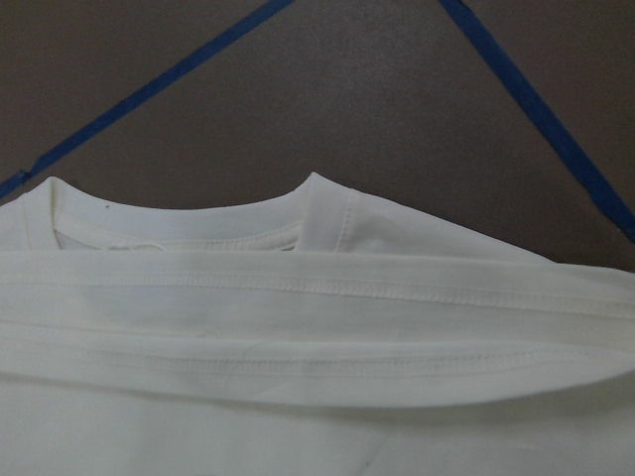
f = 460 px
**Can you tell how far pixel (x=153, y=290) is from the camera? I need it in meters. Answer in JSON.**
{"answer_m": 0.241}

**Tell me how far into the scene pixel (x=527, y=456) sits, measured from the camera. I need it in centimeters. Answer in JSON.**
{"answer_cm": 18.6}

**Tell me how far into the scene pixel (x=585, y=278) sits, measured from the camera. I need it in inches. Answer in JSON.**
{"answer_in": 7.5}

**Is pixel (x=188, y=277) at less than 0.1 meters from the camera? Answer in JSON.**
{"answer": false}

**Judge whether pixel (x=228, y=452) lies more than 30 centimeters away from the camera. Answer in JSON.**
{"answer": false}

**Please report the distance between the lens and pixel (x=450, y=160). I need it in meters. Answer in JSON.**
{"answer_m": 0.220}

